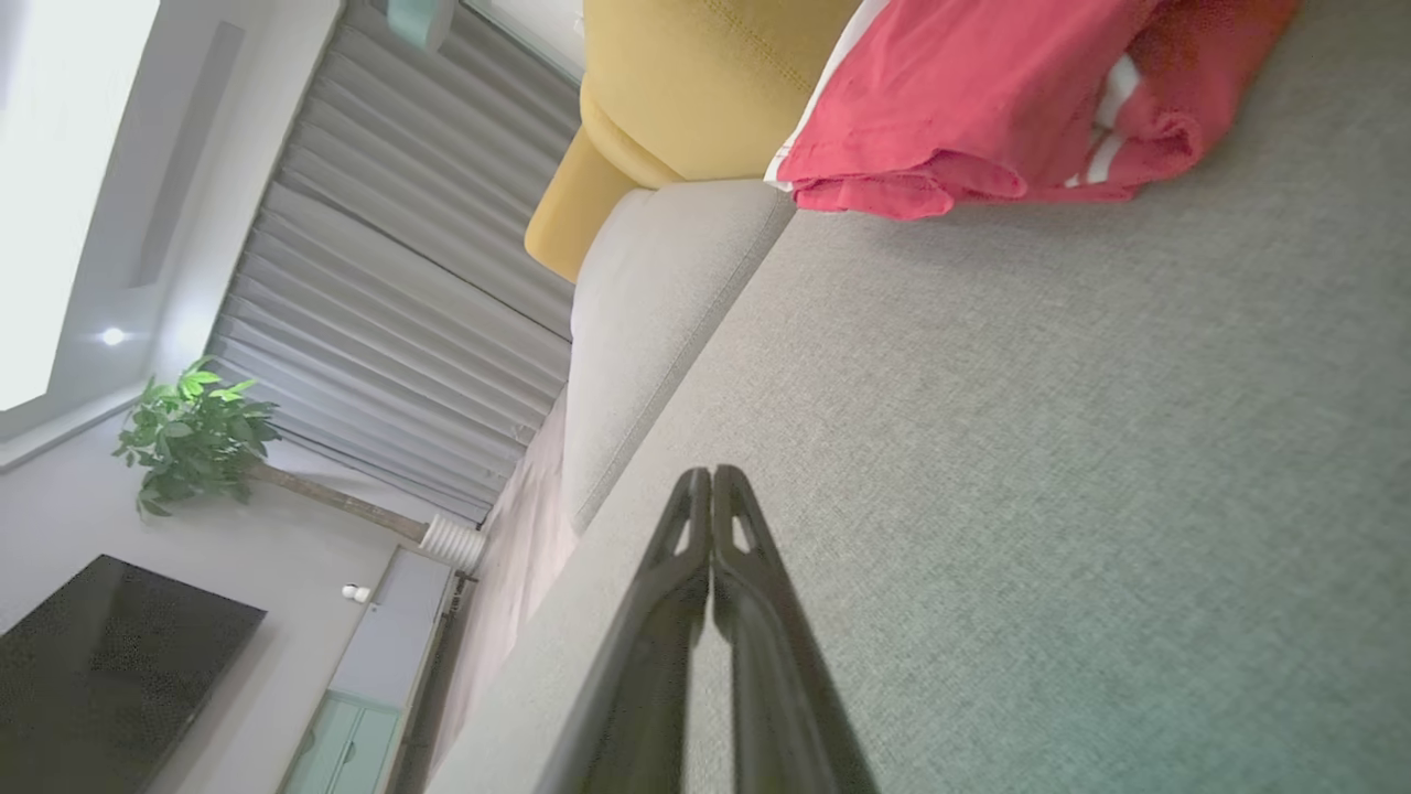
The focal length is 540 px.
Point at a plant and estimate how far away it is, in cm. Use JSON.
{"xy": [200, 441], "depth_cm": 299.3}
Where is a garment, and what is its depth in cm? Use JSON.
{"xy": [992, 100], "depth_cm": 15.4}
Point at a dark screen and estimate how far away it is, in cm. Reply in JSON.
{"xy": [100, 662], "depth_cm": 205.4}
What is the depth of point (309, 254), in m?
3.388
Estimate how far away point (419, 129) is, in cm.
326.0
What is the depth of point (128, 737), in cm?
190.4
